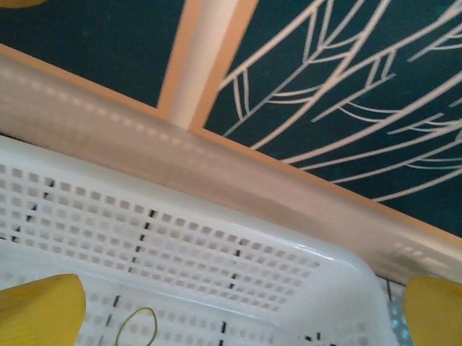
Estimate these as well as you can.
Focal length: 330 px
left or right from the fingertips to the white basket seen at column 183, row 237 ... left
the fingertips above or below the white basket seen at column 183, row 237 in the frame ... below
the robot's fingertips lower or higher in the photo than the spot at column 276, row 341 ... higher
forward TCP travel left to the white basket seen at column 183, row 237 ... 13.9 cm
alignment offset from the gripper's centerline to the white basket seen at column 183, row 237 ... 4.6 cm to the left / 8.8 cm down
